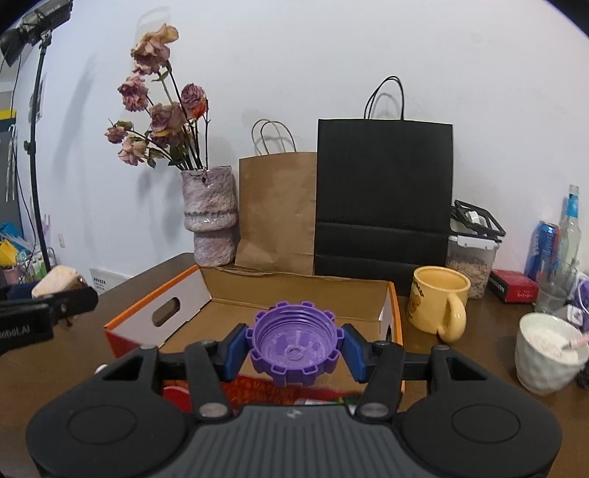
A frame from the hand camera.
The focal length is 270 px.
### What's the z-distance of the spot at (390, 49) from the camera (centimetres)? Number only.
43.0

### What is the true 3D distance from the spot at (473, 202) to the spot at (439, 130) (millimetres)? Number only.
200

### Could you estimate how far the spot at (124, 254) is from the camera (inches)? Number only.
37.4

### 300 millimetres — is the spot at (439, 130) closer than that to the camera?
No

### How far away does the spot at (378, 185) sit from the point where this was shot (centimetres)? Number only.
45.2

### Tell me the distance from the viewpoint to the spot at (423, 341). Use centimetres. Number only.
35.4

